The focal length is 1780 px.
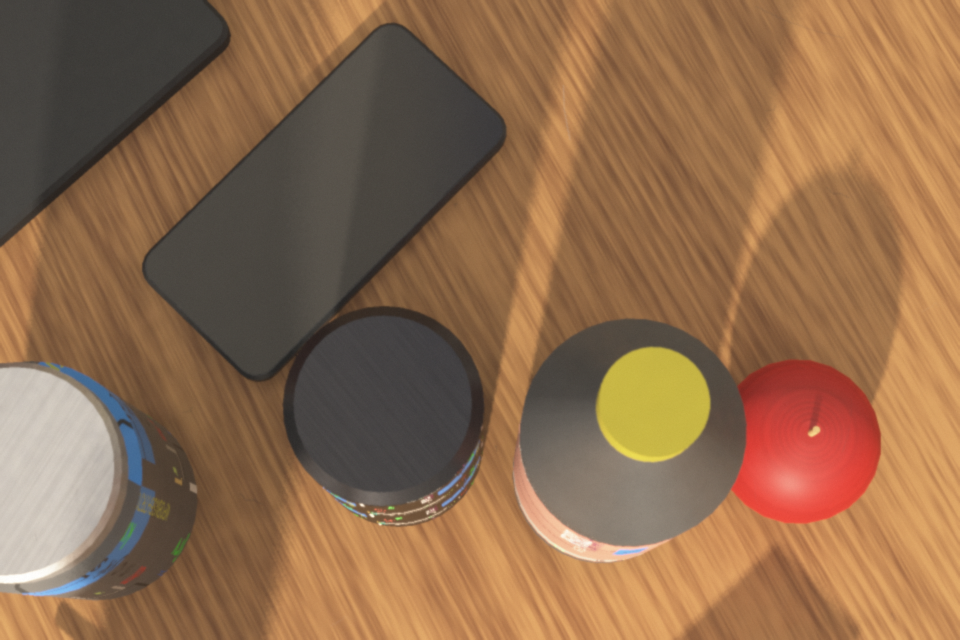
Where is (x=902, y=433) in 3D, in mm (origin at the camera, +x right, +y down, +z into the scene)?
(166, 45, 699)

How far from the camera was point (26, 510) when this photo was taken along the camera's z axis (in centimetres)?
55.5

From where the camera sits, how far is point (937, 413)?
0.700 meters

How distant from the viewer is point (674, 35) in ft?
2.386

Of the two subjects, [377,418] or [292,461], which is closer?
[377,418]

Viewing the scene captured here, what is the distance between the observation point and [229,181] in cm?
70.8

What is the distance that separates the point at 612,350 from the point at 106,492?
165mm

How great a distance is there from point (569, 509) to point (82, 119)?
0.946 feet

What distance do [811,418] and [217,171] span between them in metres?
0.256

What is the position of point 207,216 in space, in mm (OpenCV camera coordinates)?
(-108, -41, 706)

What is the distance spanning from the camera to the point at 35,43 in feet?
2.344

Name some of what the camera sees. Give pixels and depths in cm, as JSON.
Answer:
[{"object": "can", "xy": [387, 414], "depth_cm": 57.8}, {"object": "phone", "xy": [324, 201], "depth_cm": 70.7}]

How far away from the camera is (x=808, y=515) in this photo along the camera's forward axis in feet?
2.144

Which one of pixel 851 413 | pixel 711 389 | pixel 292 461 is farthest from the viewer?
pixel 292 461

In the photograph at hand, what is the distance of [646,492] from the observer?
51.6 cm

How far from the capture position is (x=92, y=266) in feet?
2.332

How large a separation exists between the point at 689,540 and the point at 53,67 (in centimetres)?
31.5
